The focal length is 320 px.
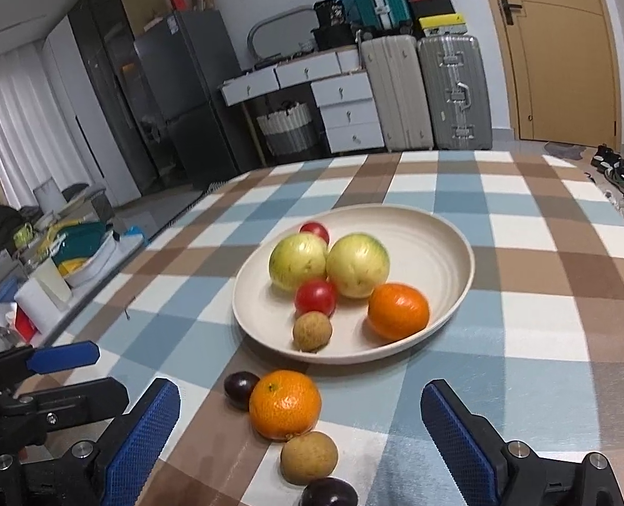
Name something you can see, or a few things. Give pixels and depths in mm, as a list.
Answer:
- longan [309,458]: 130 mm
- plate [436,244]: 272 mm

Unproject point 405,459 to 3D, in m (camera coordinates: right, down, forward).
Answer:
(0.050, 0.106, 0.137)

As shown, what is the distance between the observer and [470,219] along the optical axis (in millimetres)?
314

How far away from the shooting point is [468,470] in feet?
0.214

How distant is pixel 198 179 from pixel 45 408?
2536mm

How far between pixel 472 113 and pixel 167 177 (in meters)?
2.491

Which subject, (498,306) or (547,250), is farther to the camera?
(547,250)

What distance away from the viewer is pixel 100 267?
73.1 centimetres

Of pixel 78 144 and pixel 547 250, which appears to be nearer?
pixel 547 250

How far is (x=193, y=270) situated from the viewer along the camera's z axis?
37.2cm

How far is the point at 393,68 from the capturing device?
149.4 centimetres

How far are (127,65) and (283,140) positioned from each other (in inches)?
64.14

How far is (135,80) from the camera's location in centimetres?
213.2

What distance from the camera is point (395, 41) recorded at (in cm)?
139.5

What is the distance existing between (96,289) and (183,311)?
571mm

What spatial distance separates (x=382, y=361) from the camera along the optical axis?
19.7 cm

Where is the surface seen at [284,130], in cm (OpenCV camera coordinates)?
(-16.4, -78.1, 193.0)

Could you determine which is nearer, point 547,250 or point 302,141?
point 547,250
